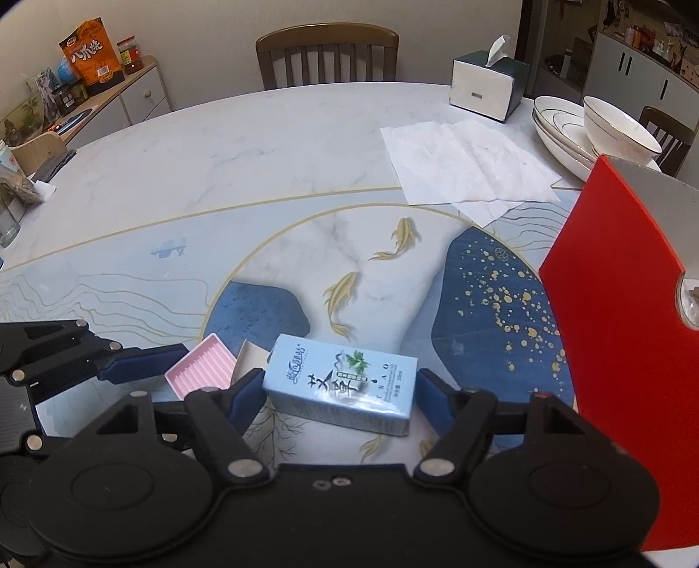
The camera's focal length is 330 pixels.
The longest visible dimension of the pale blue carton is 6.2 cm.
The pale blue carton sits 12.7 cm from the camera.
